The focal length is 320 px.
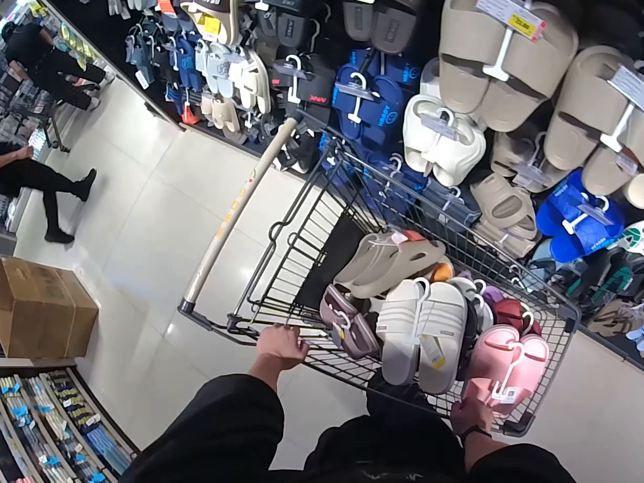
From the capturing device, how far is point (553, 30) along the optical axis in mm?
290

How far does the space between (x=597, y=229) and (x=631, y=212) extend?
11.4 cm

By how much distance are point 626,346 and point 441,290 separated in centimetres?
106.9

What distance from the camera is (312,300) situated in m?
0.815

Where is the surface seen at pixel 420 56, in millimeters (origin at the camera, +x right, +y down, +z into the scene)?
(238, -482, 700)

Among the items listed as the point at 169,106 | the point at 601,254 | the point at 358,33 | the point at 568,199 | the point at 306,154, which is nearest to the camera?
the point at 358,33

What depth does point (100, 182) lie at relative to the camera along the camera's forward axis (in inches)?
85.49

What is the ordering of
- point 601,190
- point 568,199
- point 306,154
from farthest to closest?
point 306,154
point 568,199
point 601,190

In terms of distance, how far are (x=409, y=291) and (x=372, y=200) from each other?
32.1cm

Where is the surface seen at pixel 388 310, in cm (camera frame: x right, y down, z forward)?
(15.6, 16.2, 73.4)

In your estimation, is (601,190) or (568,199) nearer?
(601,190)

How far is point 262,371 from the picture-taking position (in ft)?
1.712

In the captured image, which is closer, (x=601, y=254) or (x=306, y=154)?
(x=601, y=254)

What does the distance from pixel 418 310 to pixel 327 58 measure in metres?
0.721

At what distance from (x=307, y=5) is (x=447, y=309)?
2.333ft

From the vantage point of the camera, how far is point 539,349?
610 millimetres

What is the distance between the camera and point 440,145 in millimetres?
725

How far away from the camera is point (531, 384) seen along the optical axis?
60.0 cm

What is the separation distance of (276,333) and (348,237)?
335mm

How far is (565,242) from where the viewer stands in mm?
690

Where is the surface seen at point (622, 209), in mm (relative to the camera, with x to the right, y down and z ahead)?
(681, -83, 490)

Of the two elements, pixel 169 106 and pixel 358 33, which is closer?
pixel 358 33

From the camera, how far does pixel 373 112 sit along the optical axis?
2.658 ft
